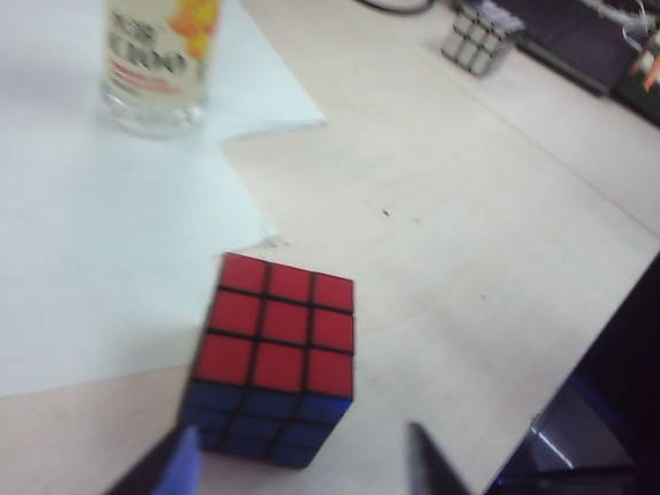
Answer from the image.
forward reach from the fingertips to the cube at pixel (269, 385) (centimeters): 6.5
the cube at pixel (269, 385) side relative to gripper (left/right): left
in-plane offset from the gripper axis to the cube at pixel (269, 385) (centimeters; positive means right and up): (-1.9, -5.8)
